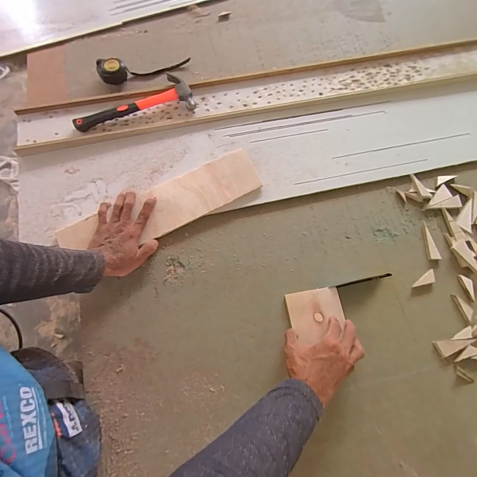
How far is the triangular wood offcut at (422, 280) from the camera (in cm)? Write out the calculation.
Opposite edges: (412, 288), (433, 269)
Actual size ≈ 5.6 cm
Apparent size = √((433 − 412)² + (288 − 269)²) = 28 px
Focal length ≈ 300 px
Depth = focal length × actual size / apparent size = 300 × 5.6 / 28 = 60.0 cm
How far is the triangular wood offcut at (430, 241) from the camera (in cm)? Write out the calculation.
Opposite edges: (423, 221), (439, 260)
Actual size ≈ 8.6 cm
Apparent size = √((439 − 423)² + (260 − 221)²) = 42 px
Depth = focal length × actual size / apparent size = 300 × 8.6 / 42 = 61.4 cm
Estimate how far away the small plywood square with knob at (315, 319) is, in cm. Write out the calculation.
Opposite edges: (304, 290), (316, 343)
Actual size ≈ 10.1 cm
Apparent size = √((316 − 304)² + (343 − 290)²) = 54 px
Depth = focal length × actual size / apparent size = 300 × 10.1 / 54 = 56.1 cm
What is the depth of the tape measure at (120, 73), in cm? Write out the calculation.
Opposite edges: (95, 62), (189, 62)
Actual size ≈ 22.6 cm
Apparent size = 189 − 95 = 94 px
Depth = focal length × actual size / apparent size = 300 × 22.6 / 94 = 72.1 cm
